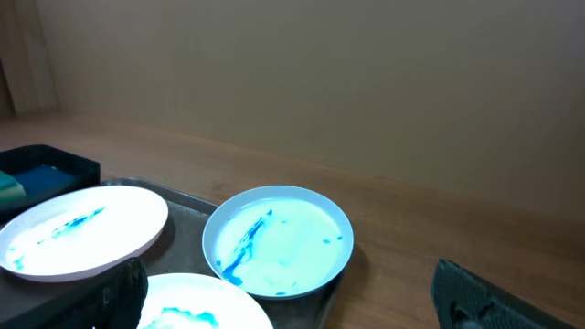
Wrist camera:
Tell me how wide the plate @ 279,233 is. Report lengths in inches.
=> I'd estimate 7.1in.
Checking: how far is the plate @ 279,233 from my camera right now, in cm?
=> The depth is 38.7cm.
